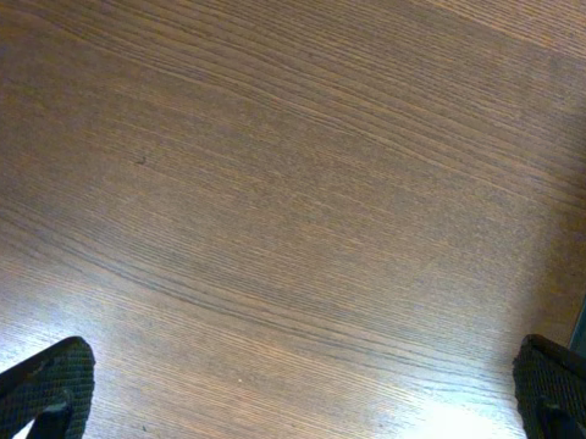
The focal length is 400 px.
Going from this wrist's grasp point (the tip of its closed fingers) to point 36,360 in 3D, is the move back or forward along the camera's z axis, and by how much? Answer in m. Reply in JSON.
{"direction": "back", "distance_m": 0.018}

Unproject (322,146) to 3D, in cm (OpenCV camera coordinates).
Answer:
(2.3, -5.4, 29.5)

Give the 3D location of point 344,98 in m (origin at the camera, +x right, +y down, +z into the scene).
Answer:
(0.038, -0.089, 0.289)

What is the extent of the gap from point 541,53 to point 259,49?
204 mm

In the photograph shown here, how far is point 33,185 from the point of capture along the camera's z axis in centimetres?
31.6

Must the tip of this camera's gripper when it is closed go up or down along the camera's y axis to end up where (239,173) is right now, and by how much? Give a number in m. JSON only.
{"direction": "up", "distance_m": 0.068}

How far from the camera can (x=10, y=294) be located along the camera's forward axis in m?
0.33

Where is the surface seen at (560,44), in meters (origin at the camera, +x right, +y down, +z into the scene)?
(0.193, -0.126, 0.271)

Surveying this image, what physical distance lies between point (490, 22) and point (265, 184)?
200 millimetres

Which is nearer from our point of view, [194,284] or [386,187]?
[386,187]

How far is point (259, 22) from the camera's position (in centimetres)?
28.6

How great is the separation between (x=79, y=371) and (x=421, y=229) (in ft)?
0.84

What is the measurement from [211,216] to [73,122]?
0.409ft

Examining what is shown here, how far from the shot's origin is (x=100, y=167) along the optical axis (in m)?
0.31

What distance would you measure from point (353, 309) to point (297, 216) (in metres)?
0.09

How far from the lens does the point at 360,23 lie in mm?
281

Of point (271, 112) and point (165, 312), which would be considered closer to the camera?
point (271, 112)

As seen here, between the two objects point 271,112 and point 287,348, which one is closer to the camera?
point 271,112

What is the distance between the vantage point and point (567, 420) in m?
0.07

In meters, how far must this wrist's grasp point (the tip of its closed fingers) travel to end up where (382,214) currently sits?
0.22

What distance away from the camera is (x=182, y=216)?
1.018 ft

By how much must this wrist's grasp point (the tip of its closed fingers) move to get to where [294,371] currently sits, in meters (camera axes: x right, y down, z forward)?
(-0.003, 0.089, 0.226)

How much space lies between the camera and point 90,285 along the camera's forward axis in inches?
12.75

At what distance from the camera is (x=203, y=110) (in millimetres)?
298

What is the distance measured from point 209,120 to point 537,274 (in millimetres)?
278
